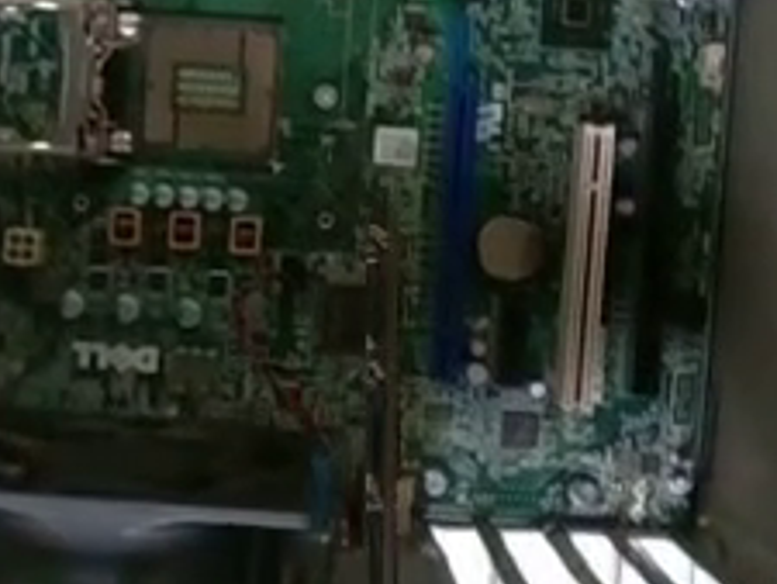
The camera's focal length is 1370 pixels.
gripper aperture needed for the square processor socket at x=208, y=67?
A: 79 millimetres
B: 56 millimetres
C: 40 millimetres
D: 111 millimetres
C
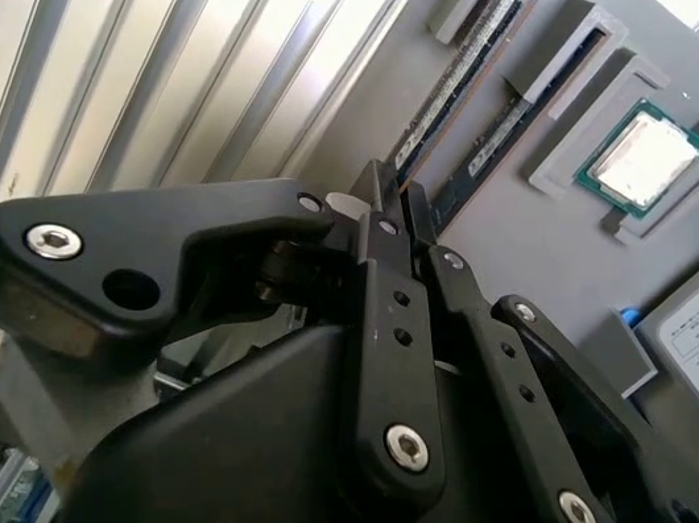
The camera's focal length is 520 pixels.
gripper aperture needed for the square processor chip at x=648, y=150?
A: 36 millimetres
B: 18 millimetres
A
